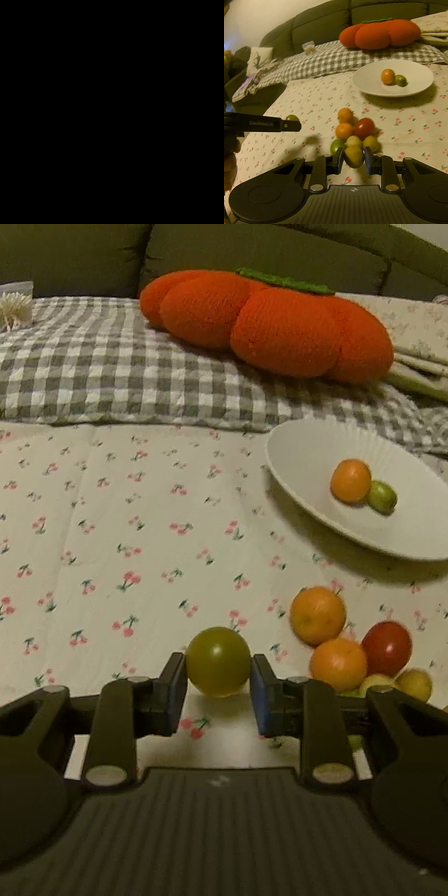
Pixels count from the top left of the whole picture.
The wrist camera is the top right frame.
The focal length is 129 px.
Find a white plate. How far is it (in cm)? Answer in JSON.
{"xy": [371, 86], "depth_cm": 32.2}
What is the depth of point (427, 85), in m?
0.24
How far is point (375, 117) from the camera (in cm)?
25.9
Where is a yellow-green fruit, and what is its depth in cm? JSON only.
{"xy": [354, 156], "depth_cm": 12.3}
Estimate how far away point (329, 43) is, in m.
0.78
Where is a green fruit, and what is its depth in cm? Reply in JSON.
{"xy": [400, 80], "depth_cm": 30.2}
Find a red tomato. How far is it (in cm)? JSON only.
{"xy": [364, 128], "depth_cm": 21.0}
